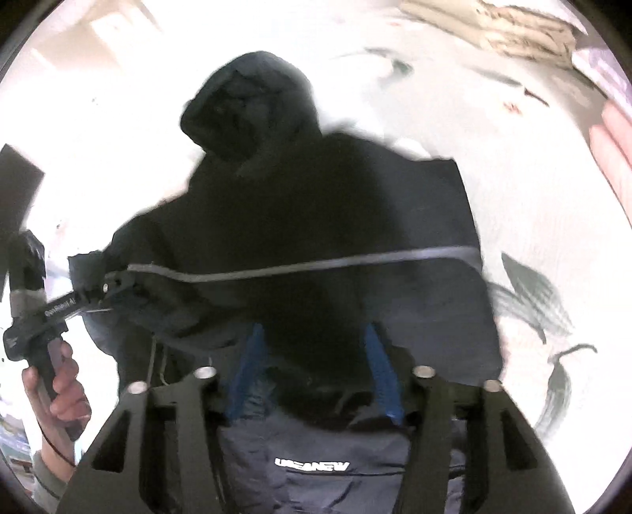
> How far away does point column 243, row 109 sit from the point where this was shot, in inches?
13 in.
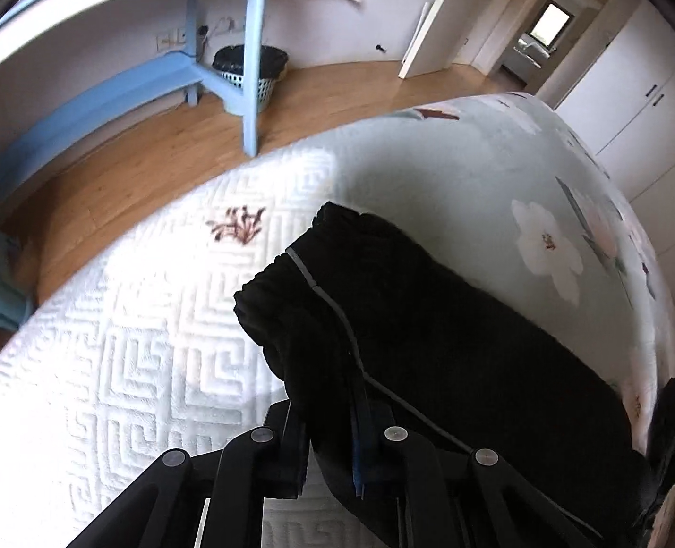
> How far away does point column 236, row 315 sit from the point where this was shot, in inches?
5 in.
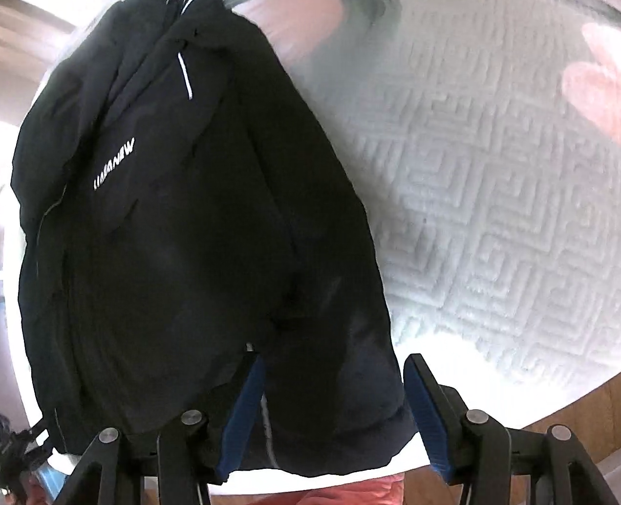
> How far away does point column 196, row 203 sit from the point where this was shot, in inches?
7 in.
